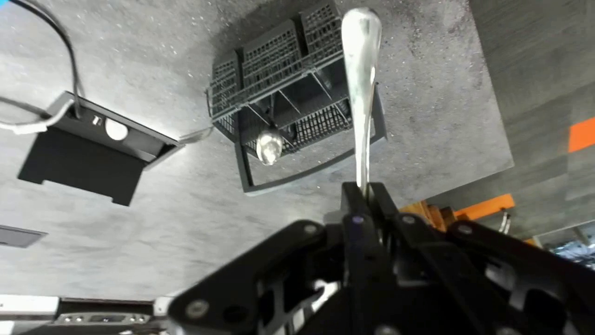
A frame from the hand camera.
> Range to the spot at column 161, row 80? Give it in cm. No need to be exact.
55
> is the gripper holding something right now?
Yes, it's holding a shiny metal utensil.
> What's the depth to the spot at column 60, row 311? Give it in cm. No need to be exact.
276
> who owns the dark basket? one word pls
Unknown
> Distance from camera to the silver spoon seen at column 270, row 147: does it exceed 100 cm? Answer yes or no.
No
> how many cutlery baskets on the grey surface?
just one
> Which one's further back, the grey cutlery box seen at column 274, row 54 or the spot at column 427, row 133?
spot at column 427, row 133
